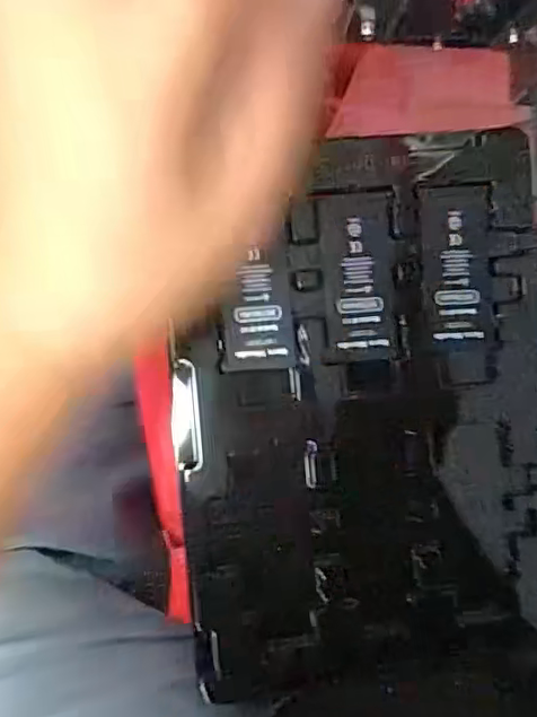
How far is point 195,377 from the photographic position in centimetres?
39.3

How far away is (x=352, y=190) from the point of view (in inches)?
15.04

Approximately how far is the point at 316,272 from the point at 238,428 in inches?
4.14

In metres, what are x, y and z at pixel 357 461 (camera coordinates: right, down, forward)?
(0.056, 0.063, 0.400)

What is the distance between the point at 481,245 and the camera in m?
0.393

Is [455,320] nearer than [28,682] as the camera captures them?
Yes

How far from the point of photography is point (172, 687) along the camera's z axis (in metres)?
0.440

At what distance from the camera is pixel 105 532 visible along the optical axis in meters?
0.510

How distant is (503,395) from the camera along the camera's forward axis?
399mm

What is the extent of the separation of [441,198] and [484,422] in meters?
0.141

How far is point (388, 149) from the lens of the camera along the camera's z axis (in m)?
0.381

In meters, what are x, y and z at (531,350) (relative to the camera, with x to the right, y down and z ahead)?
(0.168, -0.005, 0.401)

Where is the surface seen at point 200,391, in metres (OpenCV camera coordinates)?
(-0.039, 0.019, 0.393)

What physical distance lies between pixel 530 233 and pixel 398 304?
94 mm

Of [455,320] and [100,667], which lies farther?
[100,667]

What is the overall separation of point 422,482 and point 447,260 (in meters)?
0.138

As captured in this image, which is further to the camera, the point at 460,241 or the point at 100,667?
the point at 100,667

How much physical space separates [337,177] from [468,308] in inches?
4.45

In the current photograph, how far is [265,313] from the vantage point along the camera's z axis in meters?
0.389

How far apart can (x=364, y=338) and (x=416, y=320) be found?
0.111 ft

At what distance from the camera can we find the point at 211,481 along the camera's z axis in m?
0.401
